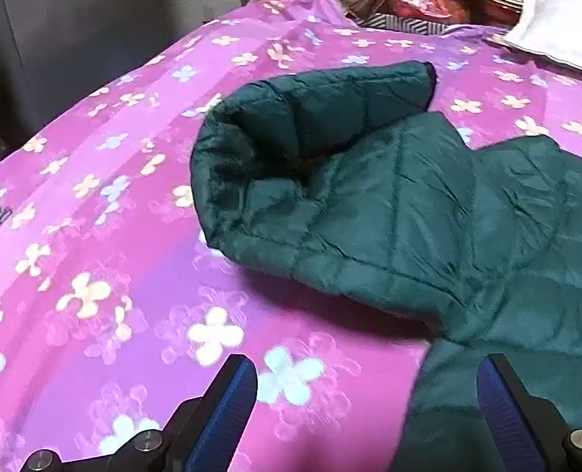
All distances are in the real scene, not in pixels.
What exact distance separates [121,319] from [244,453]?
136 millimetres

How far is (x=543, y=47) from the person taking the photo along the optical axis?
1.608ft

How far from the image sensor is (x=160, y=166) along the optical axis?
0.402 metres

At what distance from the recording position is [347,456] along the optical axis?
0.183m

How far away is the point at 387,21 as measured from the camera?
759mm

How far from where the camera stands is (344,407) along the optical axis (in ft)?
0.665

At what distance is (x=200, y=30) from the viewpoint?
0.671m

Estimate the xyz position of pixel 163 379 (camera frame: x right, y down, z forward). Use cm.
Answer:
(-8.3, 8.7, 23.1)

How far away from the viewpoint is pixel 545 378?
160 millimetres

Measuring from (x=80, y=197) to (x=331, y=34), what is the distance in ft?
1.692

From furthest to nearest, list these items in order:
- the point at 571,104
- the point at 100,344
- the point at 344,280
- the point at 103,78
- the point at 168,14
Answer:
the point at 168,14 > the point at 103,78 > the point at 571,104 > the point at 100,344 > the point at 344,280

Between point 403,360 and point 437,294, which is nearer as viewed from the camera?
point 437,294

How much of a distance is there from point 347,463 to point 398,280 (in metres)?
0.099

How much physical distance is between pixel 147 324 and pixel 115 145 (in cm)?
29.1

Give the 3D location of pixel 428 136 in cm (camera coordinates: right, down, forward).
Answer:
(8.6, -6.5, 24.2)

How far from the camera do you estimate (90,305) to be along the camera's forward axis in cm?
28.1

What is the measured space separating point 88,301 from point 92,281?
19 millimetres

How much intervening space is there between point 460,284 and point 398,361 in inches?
2.35

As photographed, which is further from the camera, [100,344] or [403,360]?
[100,344]

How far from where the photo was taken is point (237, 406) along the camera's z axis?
10.1 cm

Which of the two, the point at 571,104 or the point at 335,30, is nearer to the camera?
the point at 571,104

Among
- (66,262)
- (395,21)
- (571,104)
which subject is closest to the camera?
(66,262)

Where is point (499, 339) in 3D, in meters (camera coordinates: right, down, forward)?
(0.107, 0.054, 0.183)
